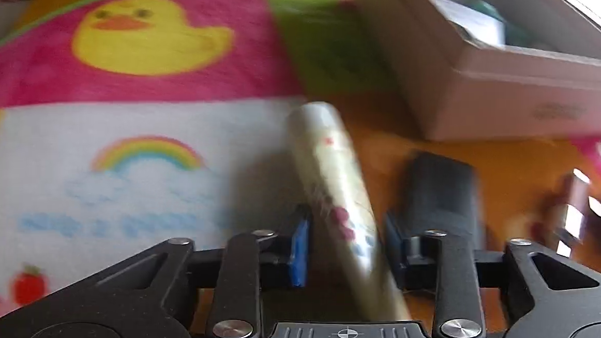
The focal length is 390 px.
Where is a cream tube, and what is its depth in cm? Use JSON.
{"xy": [320, 142], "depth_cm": 15.0}
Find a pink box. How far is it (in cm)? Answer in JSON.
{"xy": [464, 91], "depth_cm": 20.7}
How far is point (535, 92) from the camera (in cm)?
22.2
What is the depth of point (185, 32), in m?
0.27
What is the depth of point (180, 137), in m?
0.19
